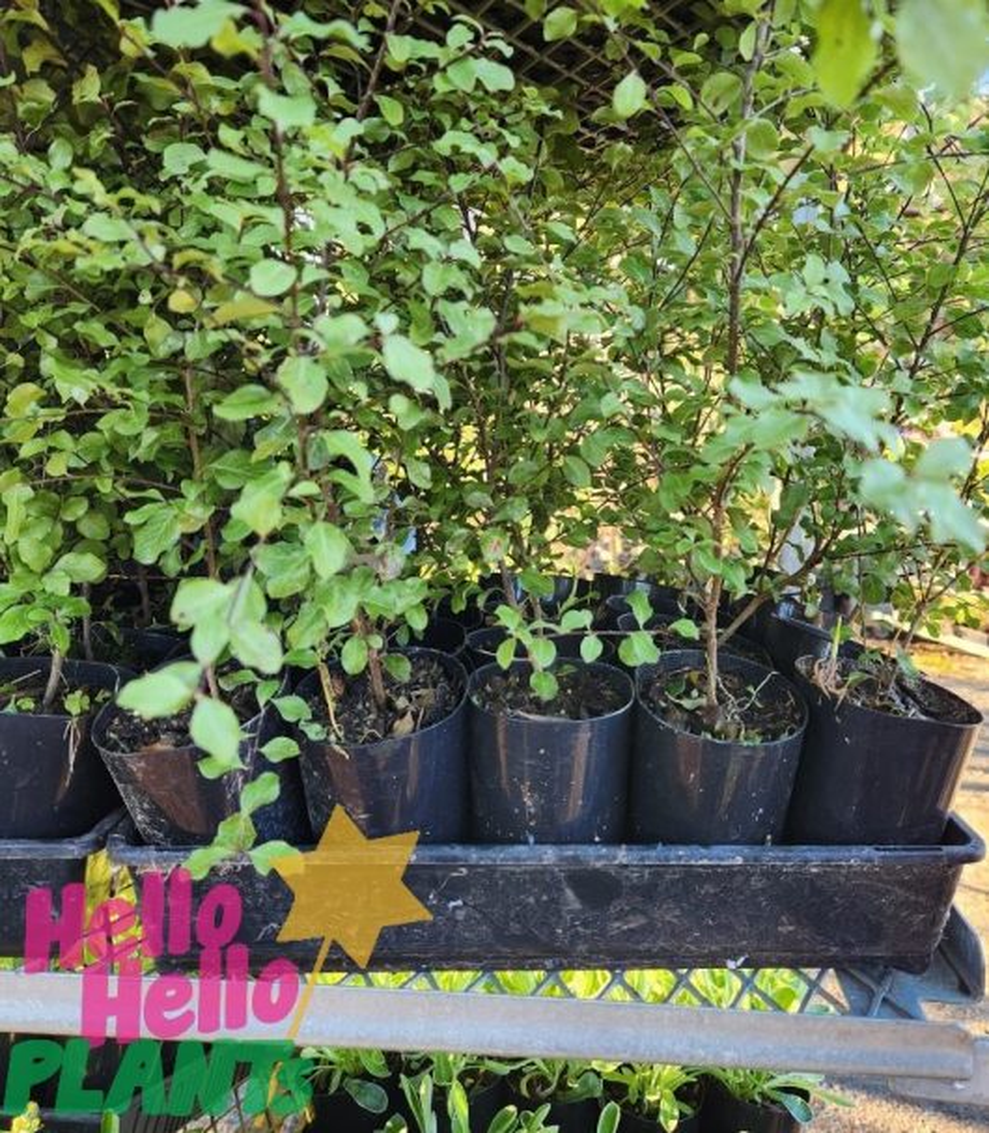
**What's the camera's distance to the black nursery pot seen at 200,797? Answer in cm.**
Around 41.4 cm.

**Tell me the distance from the viewpoint to the plant tray seen at 631,906. Answer in cm.**
Around 42.3 cm.

**Report the depth value at the point at 831,874. Answer in cm.**
Around 41.8 cm.

**What's the length of the vector from the black nursery pot seen at 200,797 to the plant tray seen at 631,906? Answer in cm.**
Around 18.8 cm.

**From this vantage point, how far off is the point at 877,671? Answer in cm.**
Around 46.8 cm.

**how far the point at 831,874 from the point at 564,857
Answer in cm.**
Around 11.3 cm.

